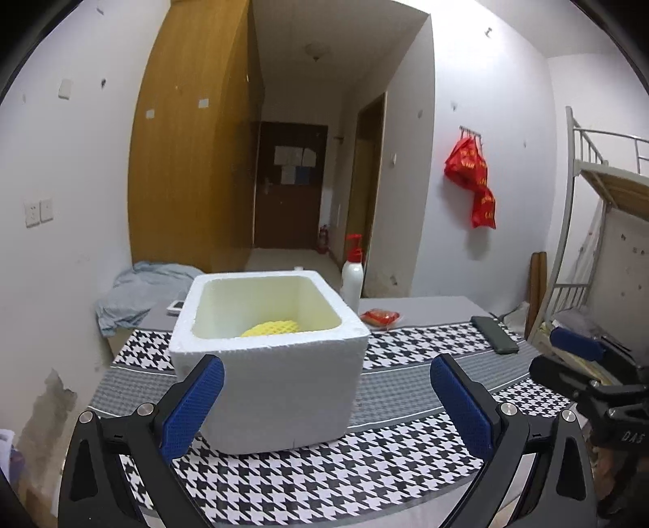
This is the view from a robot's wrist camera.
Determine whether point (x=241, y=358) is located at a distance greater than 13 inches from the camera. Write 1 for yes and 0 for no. 0
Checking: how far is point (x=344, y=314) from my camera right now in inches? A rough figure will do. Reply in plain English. Looking through the camera, point (x=344, y=314) is about 10 inches away.
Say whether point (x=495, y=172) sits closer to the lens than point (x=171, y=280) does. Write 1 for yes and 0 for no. 0
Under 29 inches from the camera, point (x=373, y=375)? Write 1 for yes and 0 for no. 1
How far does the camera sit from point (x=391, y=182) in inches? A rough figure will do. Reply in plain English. The range from the camera to point (x=391, y=182) is 72 inches.
